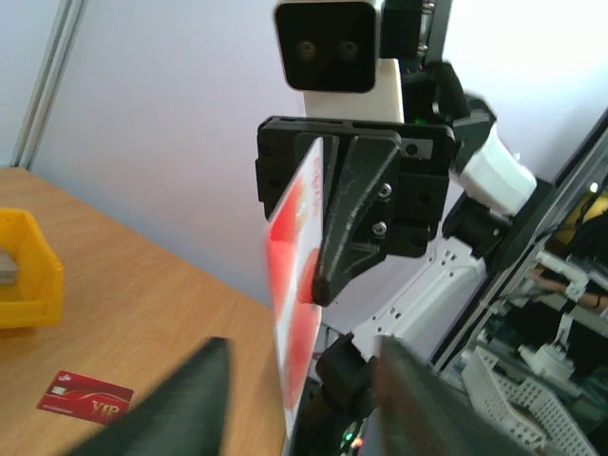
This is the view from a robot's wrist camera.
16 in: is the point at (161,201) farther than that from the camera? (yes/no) yes
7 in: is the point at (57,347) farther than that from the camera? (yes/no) yes
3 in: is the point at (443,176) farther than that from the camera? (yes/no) yes
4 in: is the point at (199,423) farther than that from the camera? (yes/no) no
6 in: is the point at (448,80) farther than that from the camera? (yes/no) yes
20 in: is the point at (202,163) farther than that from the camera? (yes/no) yes
